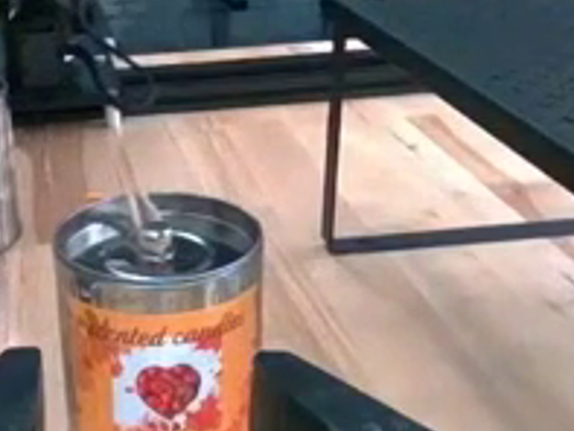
From the camera's viewpoint, is the orange tin @ column 158, row 345 closer in than the spot at pixel column 263, row 144? Yes or no?
Yes.
How far away from the viewer does the spot at pixel column 458, row 135 sit, in cm? Leave out the unit.
74.3
distance from camera to the spot at pixel column 284, row 161, in cm? Leave out the unit.
69.4
Depth difference? the spot at pixel column 348, row 205 vs. the spot at pixel column 557, row 397. Give it in cm. Leave out the unit.
18.7
Is the spot at pixel column 365, row 202 further away from the camera than the spot at pixel column 36, row 254? Yes or no?
Yes.
